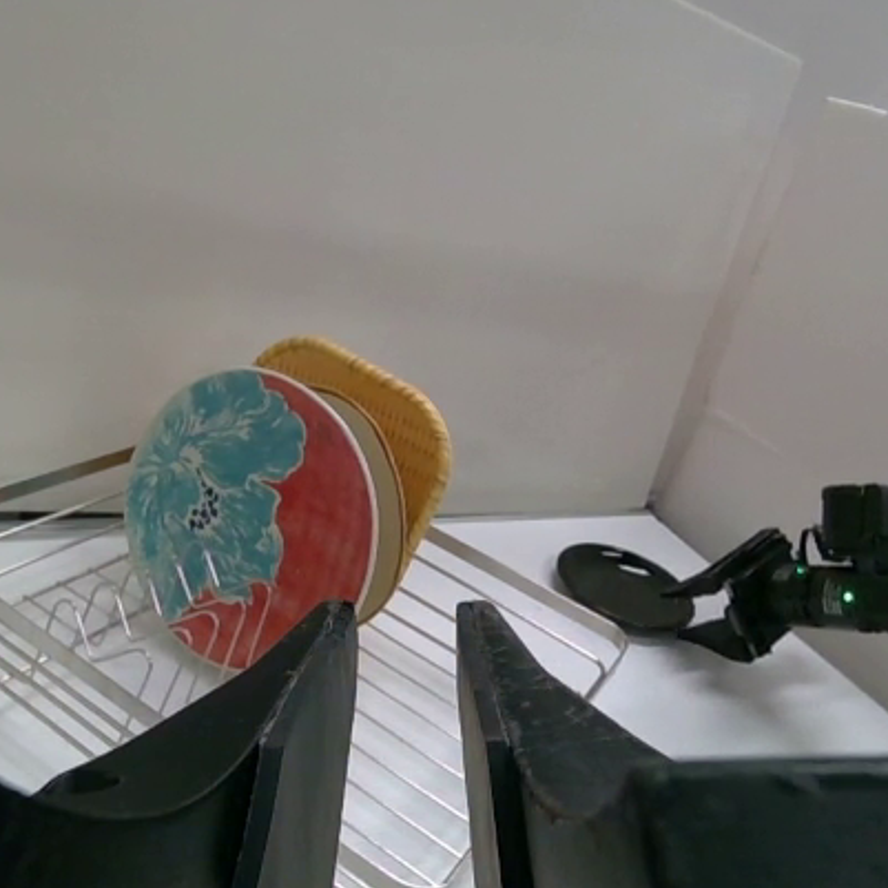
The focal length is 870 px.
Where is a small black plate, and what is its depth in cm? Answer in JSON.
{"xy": [614, 583], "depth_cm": 90.0}
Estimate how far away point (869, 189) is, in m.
0.89
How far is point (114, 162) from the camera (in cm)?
64.0
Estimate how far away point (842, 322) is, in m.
0.93
